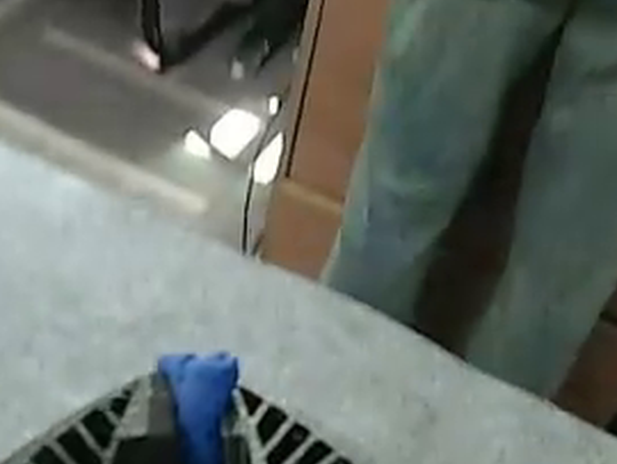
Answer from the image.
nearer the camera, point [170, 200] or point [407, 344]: Point [407, 344]
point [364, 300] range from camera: 117.1 centimeters
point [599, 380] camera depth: 137.9 centimeters
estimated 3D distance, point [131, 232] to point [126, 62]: 136.2 centimeters
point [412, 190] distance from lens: 106.0 centimeters
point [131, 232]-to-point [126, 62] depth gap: 130.6 centimeters
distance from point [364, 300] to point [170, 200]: 55.7 centimeters
